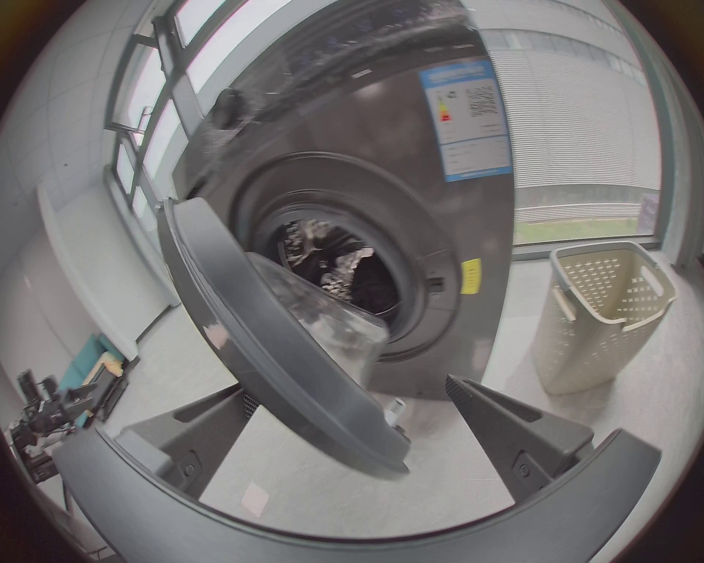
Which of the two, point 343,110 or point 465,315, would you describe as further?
point 465,315

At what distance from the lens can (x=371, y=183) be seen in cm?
19.9

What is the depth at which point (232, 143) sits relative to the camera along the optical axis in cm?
20.4

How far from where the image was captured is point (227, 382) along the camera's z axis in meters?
0.858

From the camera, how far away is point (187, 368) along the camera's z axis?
108.3 centimetres

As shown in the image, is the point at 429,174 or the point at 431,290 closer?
the point at 429,174

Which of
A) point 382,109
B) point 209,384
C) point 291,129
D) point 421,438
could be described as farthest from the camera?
point 209,384

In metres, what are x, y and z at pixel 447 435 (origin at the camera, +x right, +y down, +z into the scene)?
(0.264, 0.432, 0.402)

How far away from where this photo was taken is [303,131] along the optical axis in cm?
17.8

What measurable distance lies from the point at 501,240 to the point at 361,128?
0.193 m

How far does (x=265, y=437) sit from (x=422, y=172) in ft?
2.941

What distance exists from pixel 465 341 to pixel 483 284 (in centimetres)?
12.7

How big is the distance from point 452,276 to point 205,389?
4.454 feet

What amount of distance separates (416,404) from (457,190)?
59.9 centimetres

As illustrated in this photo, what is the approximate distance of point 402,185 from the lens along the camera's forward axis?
7.36 inches

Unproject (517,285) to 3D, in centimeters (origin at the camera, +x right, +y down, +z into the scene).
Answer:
(75.6, 1.9, 70.5)

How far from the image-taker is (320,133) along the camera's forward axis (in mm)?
176

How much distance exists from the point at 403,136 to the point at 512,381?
69.3 cm

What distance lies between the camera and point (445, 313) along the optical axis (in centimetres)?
27.5

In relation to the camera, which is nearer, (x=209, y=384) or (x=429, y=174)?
(x=429, y=174)

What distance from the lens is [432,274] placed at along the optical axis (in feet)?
0.812

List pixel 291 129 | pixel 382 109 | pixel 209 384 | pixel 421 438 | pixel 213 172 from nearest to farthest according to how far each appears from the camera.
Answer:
pixel 382 109
pixel 291 129
pixel 213 172
pixel 421 438
pixel 209 384

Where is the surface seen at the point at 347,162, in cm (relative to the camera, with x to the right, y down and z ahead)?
(-0.5, -13.2, 19.1)
